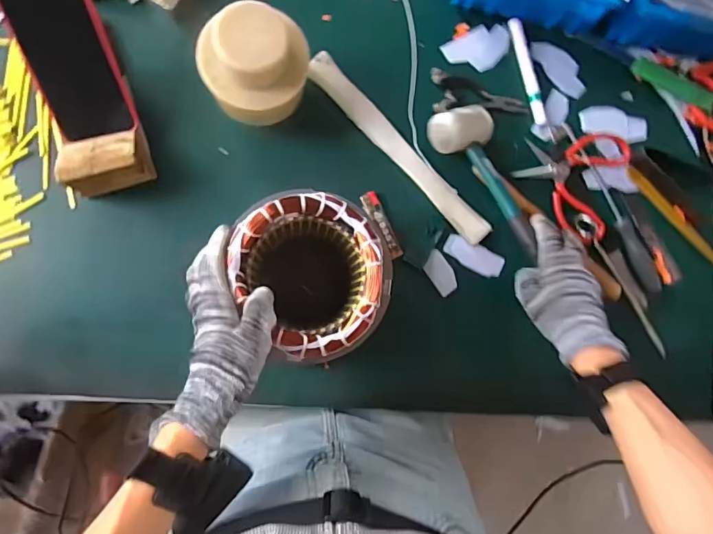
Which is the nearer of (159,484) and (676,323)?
(159,484)

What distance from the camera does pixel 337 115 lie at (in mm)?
571

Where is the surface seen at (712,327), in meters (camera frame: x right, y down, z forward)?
(0.476, 0.080, 0.614)

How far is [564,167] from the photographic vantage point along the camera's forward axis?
587 mm

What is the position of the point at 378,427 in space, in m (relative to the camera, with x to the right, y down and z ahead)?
(0.026, 0.193, 0.550)

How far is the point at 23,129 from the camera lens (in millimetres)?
524

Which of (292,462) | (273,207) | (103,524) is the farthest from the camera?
(292,462)

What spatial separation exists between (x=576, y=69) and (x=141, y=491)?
68.4cm

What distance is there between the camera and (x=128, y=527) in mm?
294

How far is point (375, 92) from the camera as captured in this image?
58.9 cm

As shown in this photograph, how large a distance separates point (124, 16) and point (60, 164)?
0.211 metres

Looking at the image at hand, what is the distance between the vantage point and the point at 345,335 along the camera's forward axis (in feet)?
1.282

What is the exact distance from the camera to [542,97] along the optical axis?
61.3 centimetres

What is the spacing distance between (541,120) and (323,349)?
17.15 inches

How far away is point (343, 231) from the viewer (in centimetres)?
42.3

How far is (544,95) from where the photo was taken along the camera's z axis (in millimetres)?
613

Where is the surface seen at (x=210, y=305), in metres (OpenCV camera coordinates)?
(-0.118, 0.031, 0.371)

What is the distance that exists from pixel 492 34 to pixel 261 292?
1.570 feet

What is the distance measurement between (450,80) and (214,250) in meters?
0.393

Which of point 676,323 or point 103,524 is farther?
point 676,323

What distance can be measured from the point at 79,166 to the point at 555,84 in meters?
0.588

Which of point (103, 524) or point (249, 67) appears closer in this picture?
point (103, 524)

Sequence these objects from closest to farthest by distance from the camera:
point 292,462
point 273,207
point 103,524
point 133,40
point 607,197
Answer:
point 103,524 → point 273,207 → point 292,462 → point 133,40 → point 607,197
